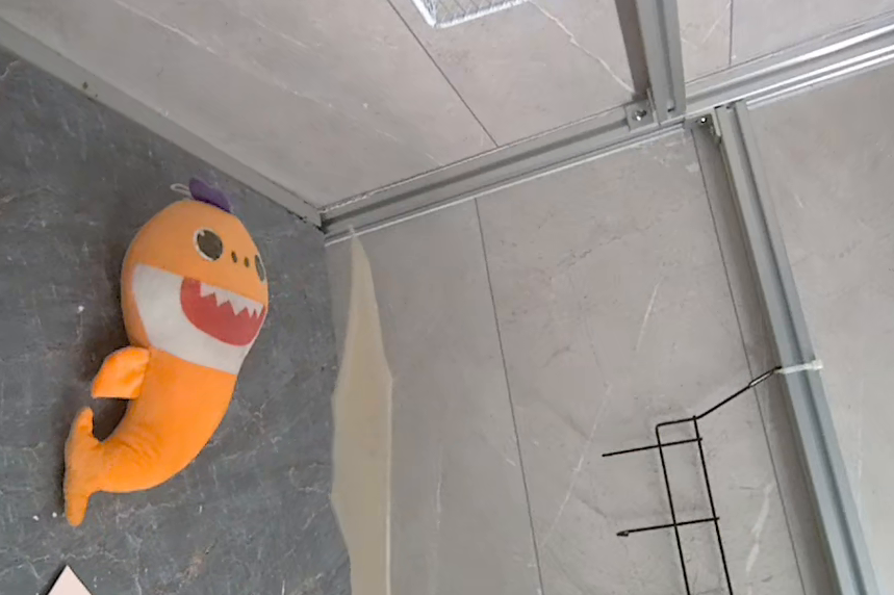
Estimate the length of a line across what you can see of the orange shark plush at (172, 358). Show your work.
Physical size ≈ 21.3 cm
Edge pixels: (131, 491), (223, 197)
Apparent size = √((223 - 131)² + (491 - 197)²) = 308 px
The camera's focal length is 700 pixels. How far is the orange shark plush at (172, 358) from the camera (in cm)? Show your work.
Depth = focal length · physical size / apparent size = 700 · 21.3 / 308 = 48.4 cm
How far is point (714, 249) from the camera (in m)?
0.749
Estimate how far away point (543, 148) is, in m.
0.822
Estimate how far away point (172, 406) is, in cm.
48.3
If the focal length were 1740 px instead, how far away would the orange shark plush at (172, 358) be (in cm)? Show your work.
Depth = focal length · physical size / apparent size = 1740 · 21.3 / 308 = 120.3 cm
